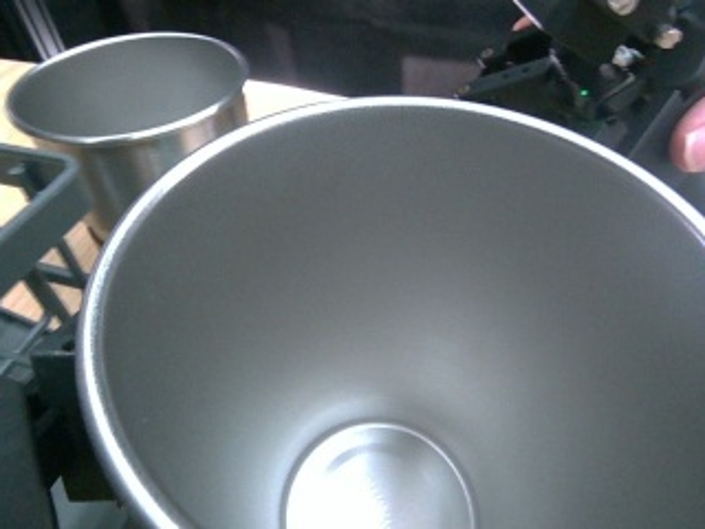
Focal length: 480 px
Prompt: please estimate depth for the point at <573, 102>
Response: Roughly 0.178 m.

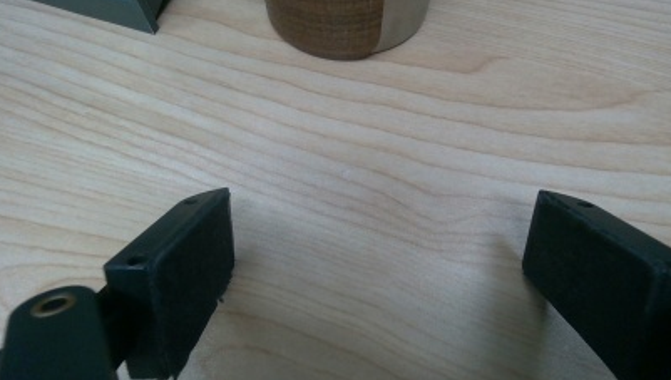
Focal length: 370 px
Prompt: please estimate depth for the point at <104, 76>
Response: Roughly 0.139 m.

